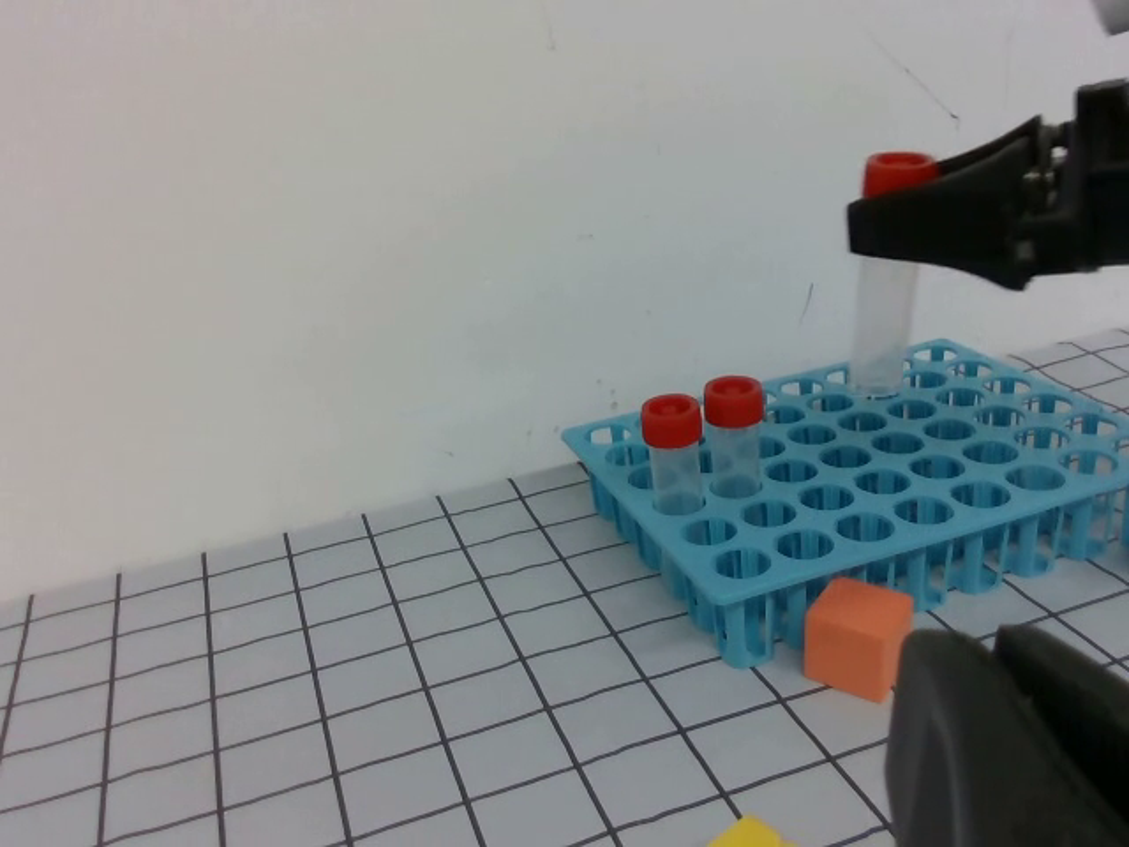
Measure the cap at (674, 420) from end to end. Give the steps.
Actual size ≈ 2.8 cm
Opposite edges: (643, 420), (701, 420)
Size in pixels = 701 - 643 = 58 px
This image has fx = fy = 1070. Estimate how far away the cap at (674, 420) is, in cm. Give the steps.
Depth = focal length × actual size / size in pixels = 1070 × 2.8 / 58 = 51.7 cm
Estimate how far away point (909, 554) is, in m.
0.507
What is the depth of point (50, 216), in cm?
55.6
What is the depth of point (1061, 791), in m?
0.080
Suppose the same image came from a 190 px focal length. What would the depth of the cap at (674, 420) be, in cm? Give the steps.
Depth = focal length × actual size / size in pixels = 190 × 2.8 / 58 = 9.2 cm
